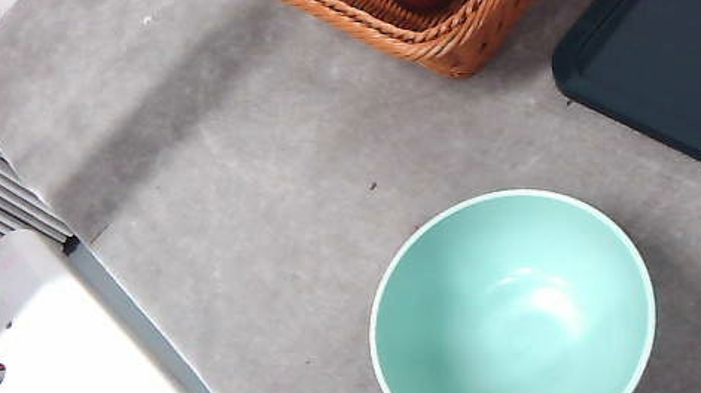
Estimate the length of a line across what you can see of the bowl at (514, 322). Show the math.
Real size ≈ 11.6 cm
Opposite edges: (389, 262), (637, 383)
Apparent size = sqrt((637 - 389)^2 + (383 - 262)^2) = 276 px
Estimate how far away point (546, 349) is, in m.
0.324
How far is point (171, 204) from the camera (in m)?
0.459
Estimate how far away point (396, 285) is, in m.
0.304
